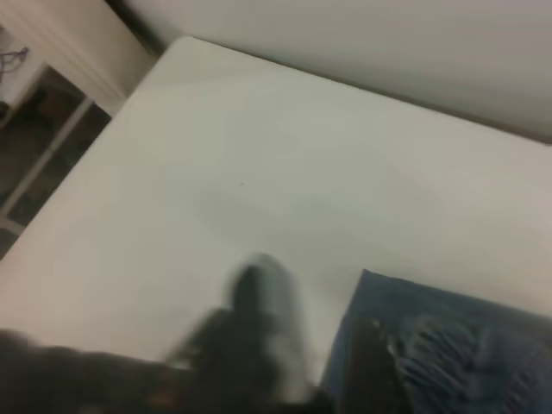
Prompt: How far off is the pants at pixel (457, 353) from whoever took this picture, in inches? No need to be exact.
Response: The pants at pixel (457, 353) sits about 16 inches away.

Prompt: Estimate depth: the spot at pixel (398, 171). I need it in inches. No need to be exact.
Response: It's about 21 inches away.

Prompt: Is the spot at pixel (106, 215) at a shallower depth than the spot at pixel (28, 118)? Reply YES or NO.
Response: YES

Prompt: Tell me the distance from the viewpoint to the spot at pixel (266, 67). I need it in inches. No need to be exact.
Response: Roughly 29 inches from the viewpoint.

